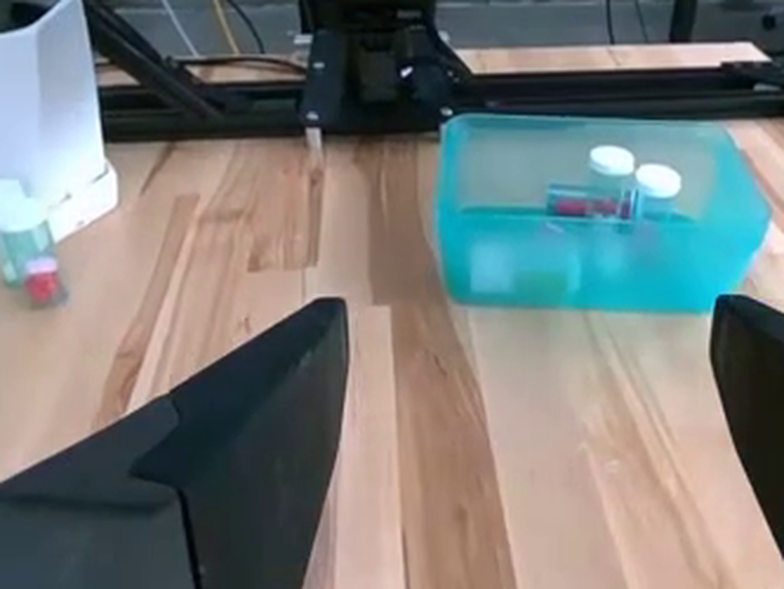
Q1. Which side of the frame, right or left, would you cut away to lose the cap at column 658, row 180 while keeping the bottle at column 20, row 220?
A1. Right.

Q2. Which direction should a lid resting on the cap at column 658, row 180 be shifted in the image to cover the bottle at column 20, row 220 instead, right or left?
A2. Left.

